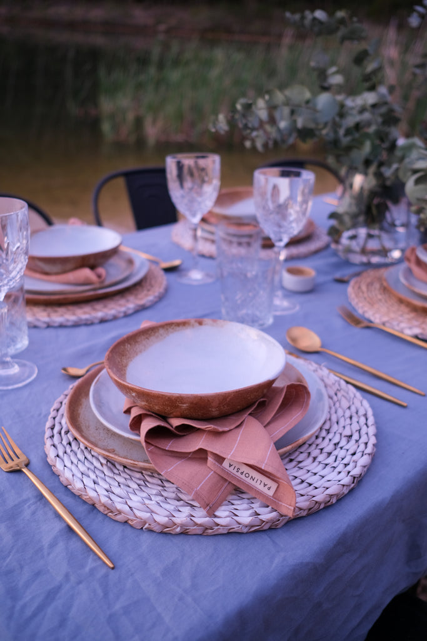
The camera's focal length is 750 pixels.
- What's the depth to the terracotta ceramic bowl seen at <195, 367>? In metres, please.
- Roughly 0.859 metres.
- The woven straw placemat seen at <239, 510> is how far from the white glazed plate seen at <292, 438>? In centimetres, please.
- Roughly 10.9 centimetres.
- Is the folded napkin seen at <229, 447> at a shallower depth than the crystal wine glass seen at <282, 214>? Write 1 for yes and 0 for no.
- 1
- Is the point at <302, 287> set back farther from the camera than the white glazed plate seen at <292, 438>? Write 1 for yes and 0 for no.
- 1
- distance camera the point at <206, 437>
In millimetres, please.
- Roughly 741 millimetres.
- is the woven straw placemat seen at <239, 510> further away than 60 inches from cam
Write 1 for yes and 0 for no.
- 0
